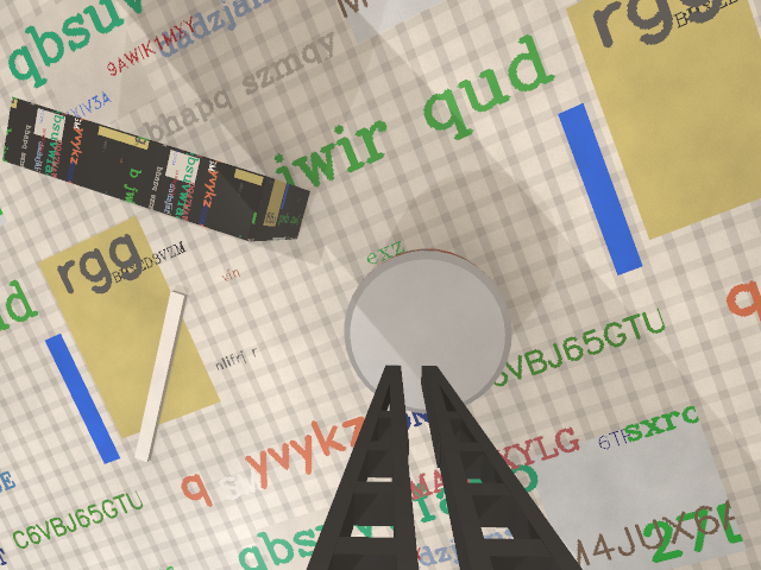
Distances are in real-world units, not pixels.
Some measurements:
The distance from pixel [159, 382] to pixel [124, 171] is 5.6 inches.
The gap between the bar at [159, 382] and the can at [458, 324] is 4.2 inches.
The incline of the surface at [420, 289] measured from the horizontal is 0°.
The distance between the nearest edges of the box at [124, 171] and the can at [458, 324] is 1.9 inches.
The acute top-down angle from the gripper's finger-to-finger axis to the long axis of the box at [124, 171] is 17°.
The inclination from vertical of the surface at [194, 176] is 90°.
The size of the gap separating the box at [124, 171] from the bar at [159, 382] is 2.1 inches.
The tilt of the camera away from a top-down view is 10°.
